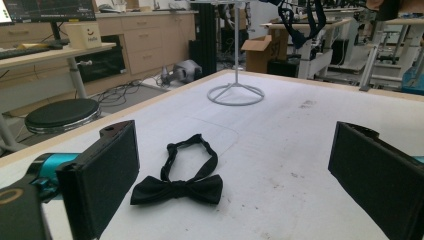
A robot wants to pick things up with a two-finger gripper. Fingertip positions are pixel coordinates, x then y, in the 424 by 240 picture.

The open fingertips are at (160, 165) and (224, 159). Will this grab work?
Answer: Yes

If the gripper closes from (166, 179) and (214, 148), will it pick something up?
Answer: No

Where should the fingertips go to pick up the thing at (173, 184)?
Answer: [[164, 162], [223, 163]]

